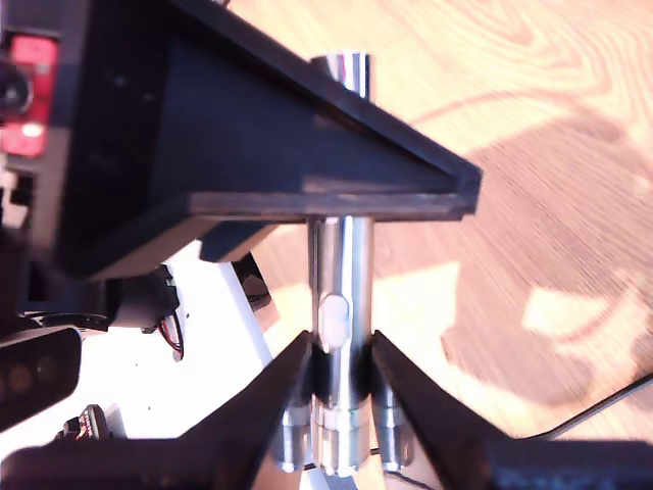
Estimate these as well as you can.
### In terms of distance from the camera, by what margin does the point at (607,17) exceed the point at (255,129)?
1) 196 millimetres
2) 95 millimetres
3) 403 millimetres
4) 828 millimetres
1) 196 millimetres

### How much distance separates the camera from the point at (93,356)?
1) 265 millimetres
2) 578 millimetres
2) 578 millimetres

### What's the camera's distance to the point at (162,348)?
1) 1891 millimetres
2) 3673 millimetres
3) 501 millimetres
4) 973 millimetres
3) 501 millimetres

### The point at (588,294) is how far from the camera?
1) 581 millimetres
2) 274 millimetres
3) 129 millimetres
2) 274 millimetres

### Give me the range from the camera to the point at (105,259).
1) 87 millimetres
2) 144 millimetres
1) 87 millimetres

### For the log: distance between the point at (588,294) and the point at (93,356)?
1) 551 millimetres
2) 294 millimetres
1) 551 millimetres

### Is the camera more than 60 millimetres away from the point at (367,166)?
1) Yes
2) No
1) Yes

